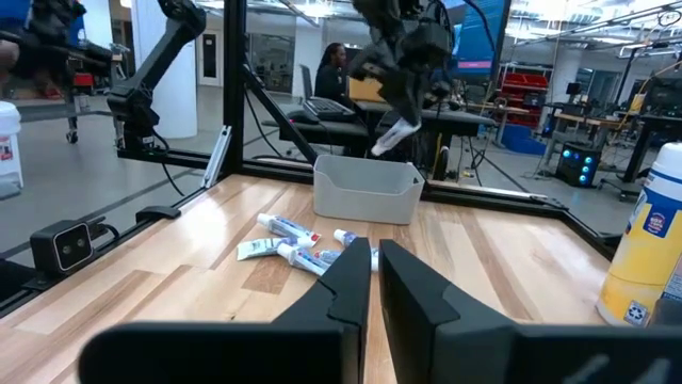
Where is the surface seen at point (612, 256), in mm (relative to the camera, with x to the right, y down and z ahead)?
(449, 104, 569)

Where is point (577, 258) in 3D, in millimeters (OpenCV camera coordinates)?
(388, 107, 566)

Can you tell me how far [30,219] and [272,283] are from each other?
7.336 feet

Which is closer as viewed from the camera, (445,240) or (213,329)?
(213,329)

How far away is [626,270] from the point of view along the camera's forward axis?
384mm

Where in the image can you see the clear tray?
[366,191]

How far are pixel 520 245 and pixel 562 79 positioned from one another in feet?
16.982

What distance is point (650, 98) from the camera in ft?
10.880

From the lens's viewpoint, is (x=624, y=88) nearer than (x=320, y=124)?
No

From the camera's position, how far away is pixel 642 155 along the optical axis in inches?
135.73

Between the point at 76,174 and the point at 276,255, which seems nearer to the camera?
the point at 276,255

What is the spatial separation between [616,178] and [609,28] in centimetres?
214.8

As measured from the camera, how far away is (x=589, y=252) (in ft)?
1.955

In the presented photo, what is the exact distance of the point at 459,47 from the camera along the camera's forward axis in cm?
108.5

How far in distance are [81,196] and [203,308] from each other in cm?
249.8

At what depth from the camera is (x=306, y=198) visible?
0.696 metres

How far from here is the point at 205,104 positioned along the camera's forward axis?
4022 mm

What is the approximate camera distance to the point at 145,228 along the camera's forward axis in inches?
19.90
